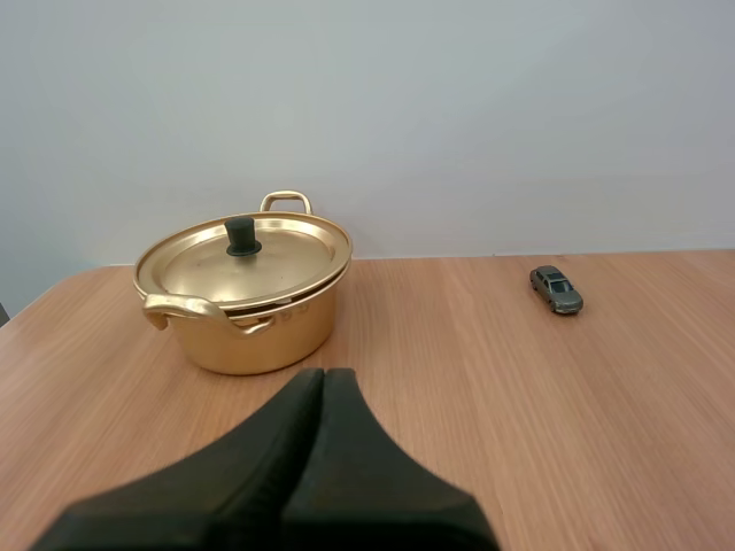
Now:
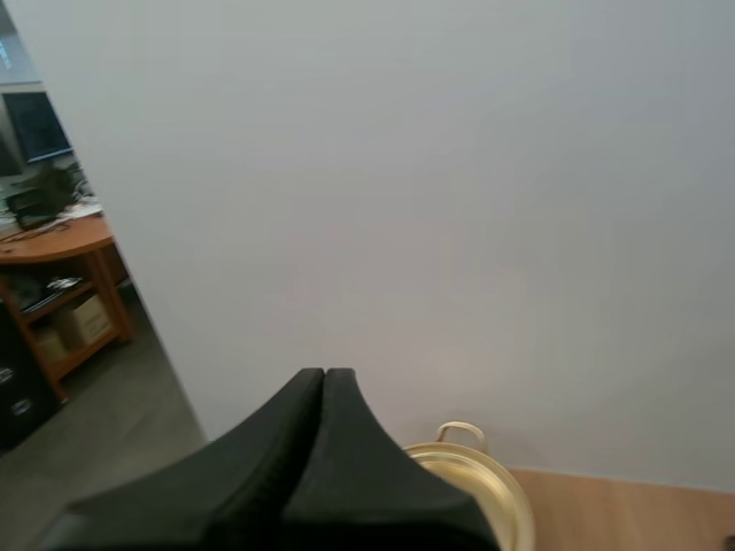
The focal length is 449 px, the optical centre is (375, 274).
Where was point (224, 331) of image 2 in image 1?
out of view
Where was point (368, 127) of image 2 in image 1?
out of view
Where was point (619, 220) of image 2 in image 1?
out of view
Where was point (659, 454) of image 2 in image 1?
[480, 220]
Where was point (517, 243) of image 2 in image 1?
out of view
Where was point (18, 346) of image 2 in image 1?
out of view
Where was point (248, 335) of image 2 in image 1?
[22, 107]
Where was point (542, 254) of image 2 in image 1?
out of view
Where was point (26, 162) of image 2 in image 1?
out of view
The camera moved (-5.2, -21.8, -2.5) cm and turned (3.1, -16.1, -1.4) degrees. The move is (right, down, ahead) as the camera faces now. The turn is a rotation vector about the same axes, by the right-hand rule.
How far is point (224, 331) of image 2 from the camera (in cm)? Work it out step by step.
Match in image 1: out of view, so can't triangulate
Depth by eye ≈ 54.6 cm
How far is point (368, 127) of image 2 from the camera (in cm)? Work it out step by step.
Match in image 1: out of view, so can't triangulate
Depth by eye ≈ 38.6 cm
